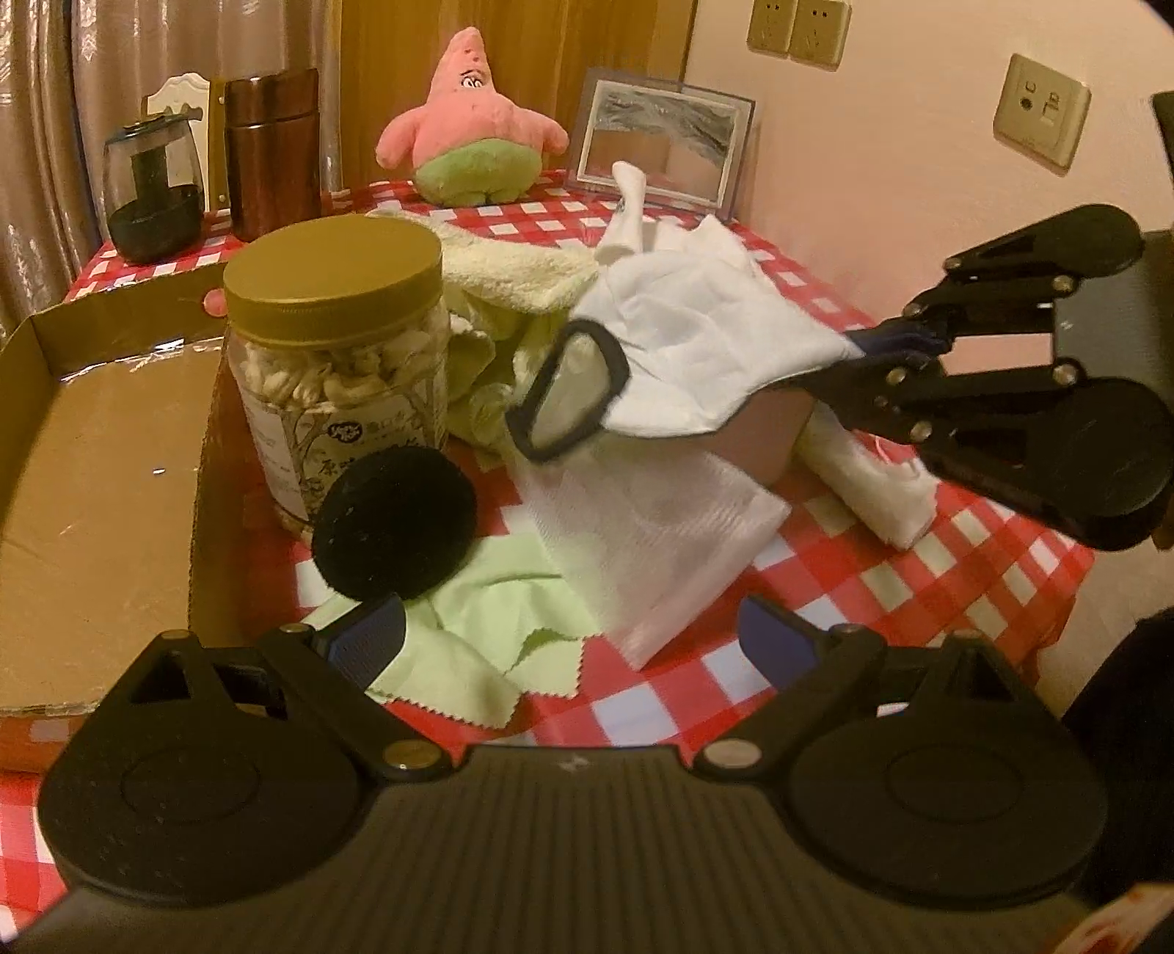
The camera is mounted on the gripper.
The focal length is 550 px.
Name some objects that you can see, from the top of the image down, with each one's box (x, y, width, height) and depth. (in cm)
wall socket: [747, 0, 51, 56]; 48.5 cm
pink starfish plush toy: [376, 27, 193, 180]; 52.0 cm
brown metallic canister: [225, 68, 96, 173]; 41.9 cm
picture frame: [567, 68, 189, 154]; 58.8 cm
light green cloth: [368, 209, 231, 241]; 28.7 cm
plastic jar: [224, 215, 225, 313]; 17.5 cm
black round sponge: [312, 446, 165, 156]; 21.0 cm
light green cloth: [305, 534, 294, 195]; 22.4 cm

